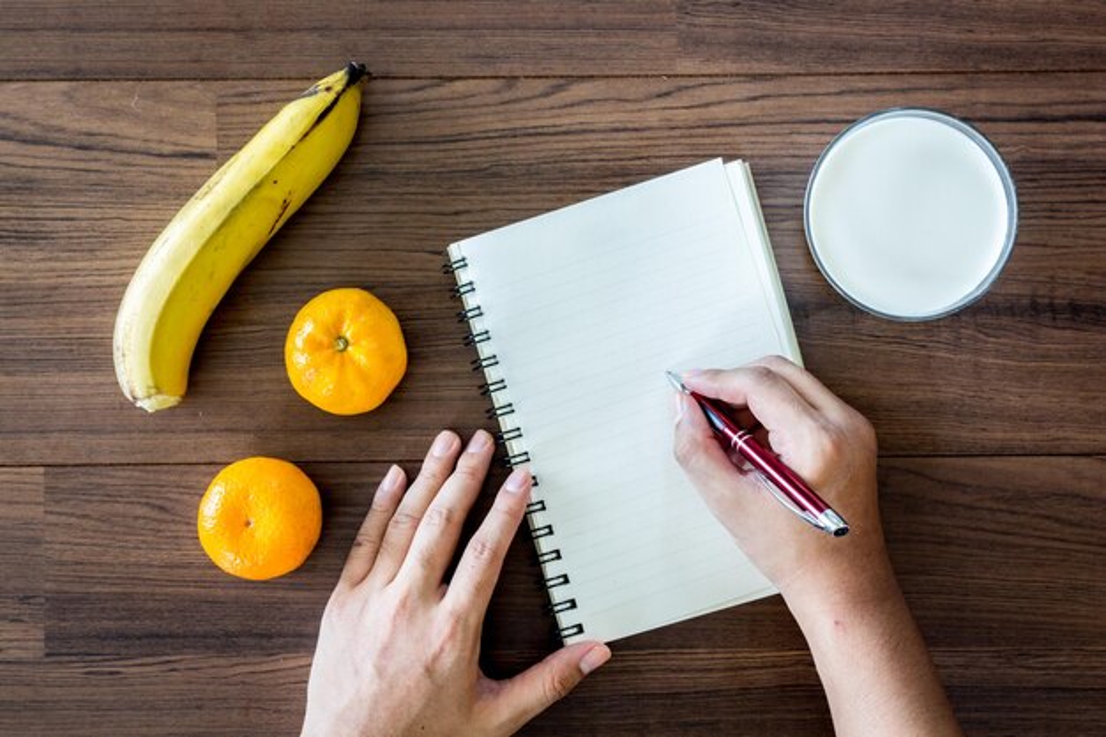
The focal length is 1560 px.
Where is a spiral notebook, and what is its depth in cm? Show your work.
Position in the image: (613, 389)
Opposite edges: (613, 637), (628, 188)
Size in the image = sqrt((628 - 613)**2 + (637 - 188)**2) = 449 px
Real size ~ 21.9 cm
Depth = focal length * real size / size in the image = 1560 * 21.9 / 449 = 76.1 cm
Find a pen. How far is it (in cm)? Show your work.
Position in the image: (767, 467)
Opposite edges: (665, 372), (845, 534)
Size in the image = sqrt((845 - 665)**2 + (534 - 372)**2) = 242 px
Real size ~ 10.5 cm
Depth = focal length * real size / size in the image = 1560 * 10.5 / 242 = 67.7 cm
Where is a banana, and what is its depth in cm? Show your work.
Position in the image: (227, 237)
Opposite edges: (121, 386), (354, 64)
Size in the image = sqrt((354 - 121)**2 + (386 - 64)**2) = 397 px
Real size ~ 18.7 cm
Depth = focal length * real size / size in the image = 1560 * 18.7 / 397 = 73.5 cm
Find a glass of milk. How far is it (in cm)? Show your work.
Position in the image: (910, 214)
Opposite edges: (817, 163), (1002, 265)
Size in the image = sqrt((1002 - 817)**2 + (265 - 163)**2) = 211 px
Real size ~ 10.1 cm
Depth = focal length * real size / size in the image = 1560 * 10.1 / 211 = 74.7 cm
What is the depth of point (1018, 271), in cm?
76.8
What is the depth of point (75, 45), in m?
0.772
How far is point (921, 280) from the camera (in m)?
0.743
